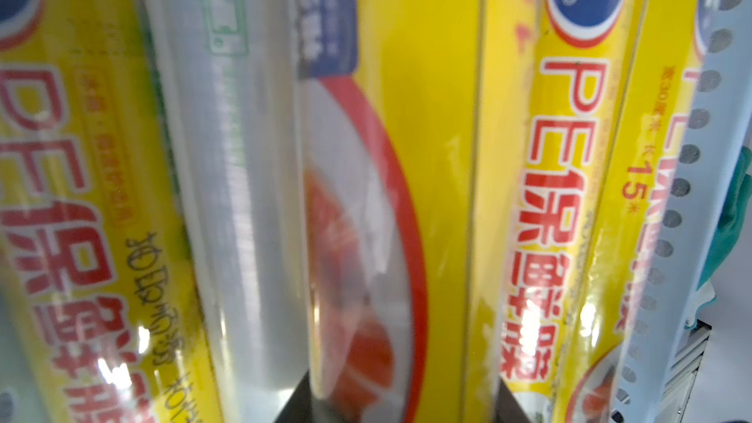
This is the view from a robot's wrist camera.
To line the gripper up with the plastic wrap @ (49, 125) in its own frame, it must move 71 mm up.
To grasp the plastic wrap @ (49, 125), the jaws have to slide left.
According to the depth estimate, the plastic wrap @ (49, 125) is 64 mm from the camera.
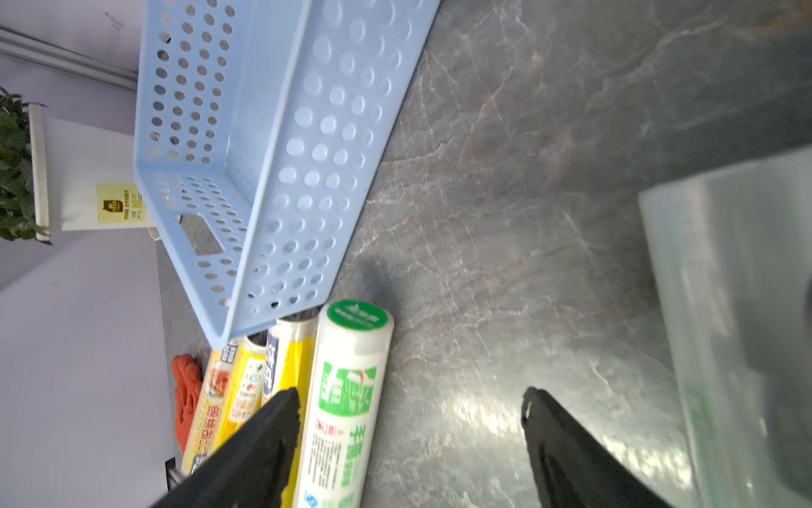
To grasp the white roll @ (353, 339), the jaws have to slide left.
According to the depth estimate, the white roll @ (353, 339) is 163 mm from the camera.
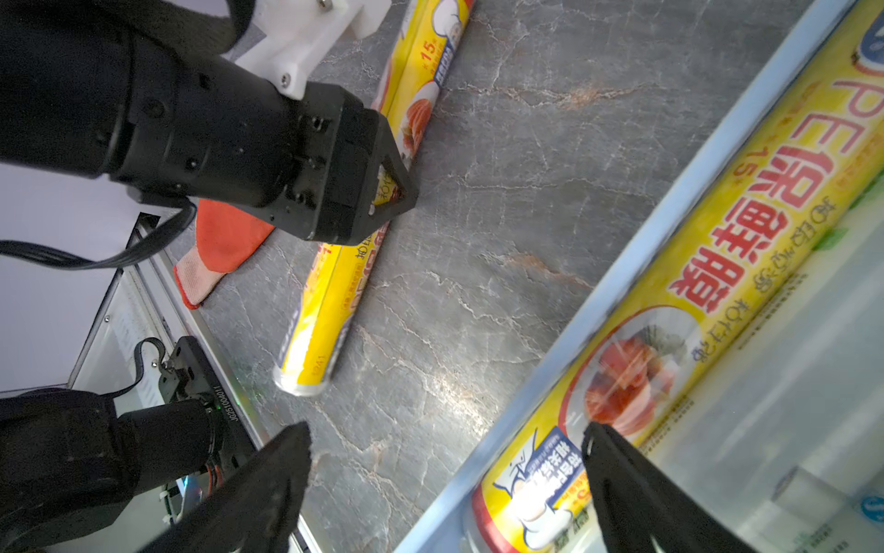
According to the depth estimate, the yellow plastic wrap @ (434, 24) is 204 mm from the camera.
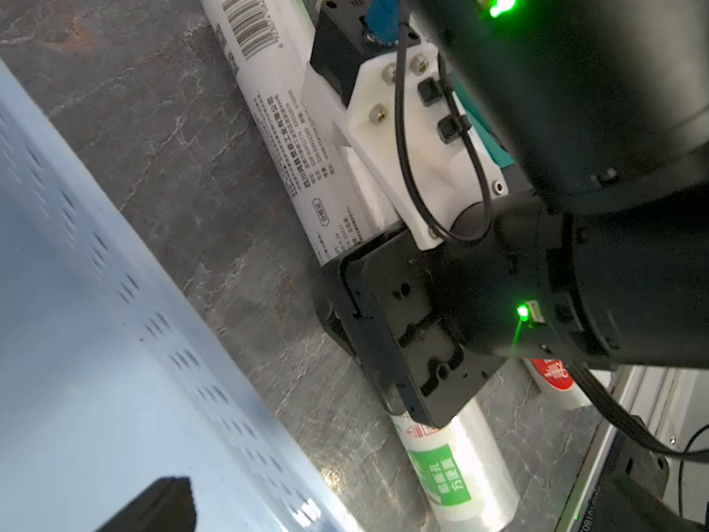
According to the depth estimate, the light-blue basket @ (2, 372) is 165 mm from the camera.
